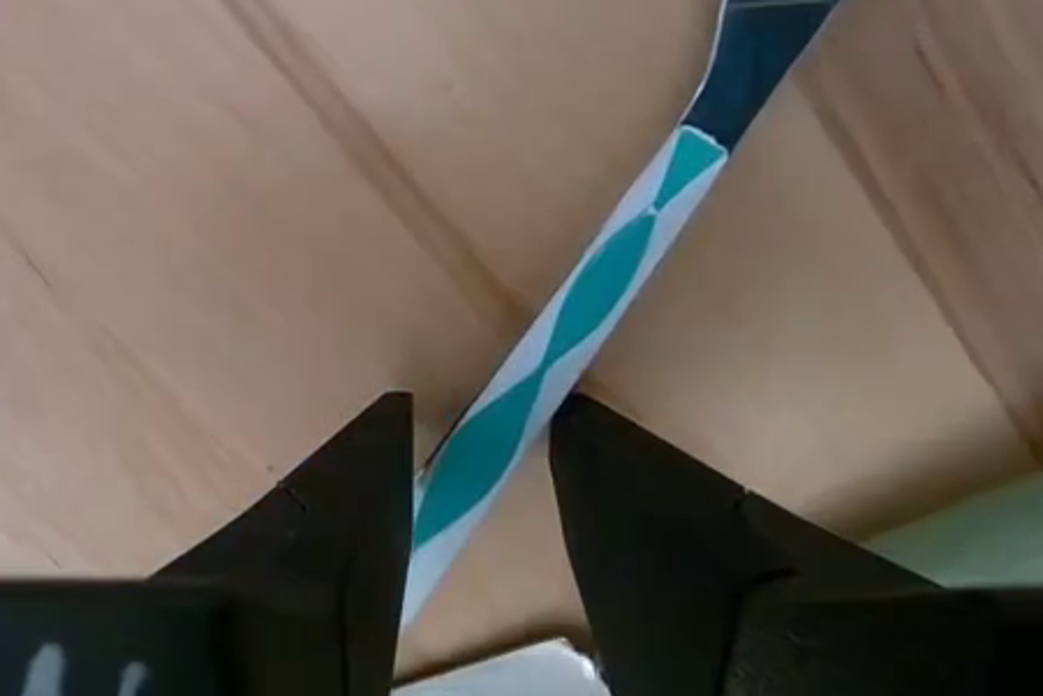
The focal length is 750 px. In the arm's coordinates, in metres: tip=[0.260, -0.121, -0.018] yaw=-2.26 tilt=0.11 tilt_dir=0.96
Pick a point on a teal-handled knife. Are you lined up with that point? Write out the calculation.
Teal-handled knife: pixel (600, 301)
Spot straight below the gripper: (489, 438)
Offset right in the picture ≈ 0.012 m
Offset up in the picture ≈ 0.026 m
Picture right, in the arm's axes = (cos(yaw), sin(yaw)) = (cos(-2.26), sin(-2.26)) = (-0.636, -0.772)
Picture up, in the arm's axes = (-sin(yaw), cos(yaw)) = (0.772, -0.636)
Move = offset right * picture right + offset up * picture up = 0.012 * (-0.636, -0.772) + 0.026 * (0.772, -0.636) = (0.012, -0.026) m
Goal = tip + move = (0.260, -0.121) + (0.012, -0.026) = (0.272, -0.147) m
Length of the move = sqrt(0.012^2 + (-0.026)^2) = 0.029 m
Lined up (within 0.02 m)? 0.029 >= 0.02, so no
